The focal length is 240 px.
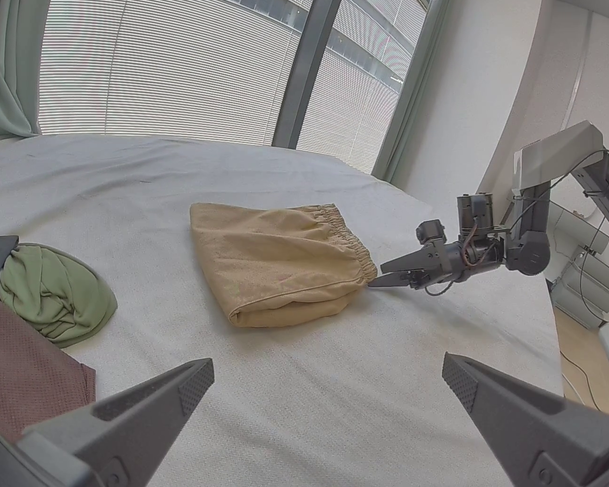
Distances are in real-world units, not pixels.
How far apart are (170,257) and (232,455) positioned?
0.819ft

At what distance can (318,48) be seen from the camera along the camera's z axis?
1158 mm

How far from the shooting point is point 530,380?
254mm

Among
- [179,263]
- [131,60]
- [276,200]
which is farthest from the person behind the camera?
[131,60]

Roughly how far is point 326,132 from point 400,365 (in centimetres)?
161.1

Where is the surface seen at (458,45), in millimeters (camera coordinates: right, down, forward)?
(1231, -1627, 1407)

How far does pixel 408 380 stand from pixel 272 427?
0.159 meters

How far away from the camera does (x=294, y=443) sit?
163mm

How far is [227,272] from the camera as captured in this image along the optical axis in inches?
10.30

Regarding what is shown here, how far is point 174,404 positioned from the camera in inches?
2.58

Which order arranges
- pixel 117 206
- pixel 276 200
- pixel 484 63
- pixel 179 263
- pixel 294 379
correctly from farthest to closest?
pixel 484 63
pixel 276 200
pixel 117 206
pixel 179 263
pixel 294 379

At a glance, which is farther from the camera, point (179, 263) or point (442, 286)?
point (442, 286)

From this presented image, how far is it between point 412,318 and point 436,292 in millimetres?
114

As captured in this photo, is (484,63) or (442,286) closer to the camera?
(442,286)

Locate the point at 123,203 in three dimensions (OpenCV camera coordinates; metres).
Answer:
(-0.326, -0.071, 0.382)

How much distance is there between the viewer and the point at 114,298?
22.3 centimetres

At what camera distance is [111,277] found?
0.248m

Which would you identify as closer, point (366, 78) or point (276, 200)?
point (276, 200)

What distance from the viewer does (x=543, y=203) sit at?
252 millimetres

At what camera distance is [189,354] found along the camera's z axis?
20.7 cm

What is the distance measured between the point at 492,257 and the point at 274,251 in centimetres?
32.0

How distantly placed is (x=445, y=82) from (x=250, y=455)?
237.3 centimetres

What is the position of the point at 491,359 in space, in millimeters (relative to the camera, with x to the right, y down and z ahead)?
(277, 177, 286)
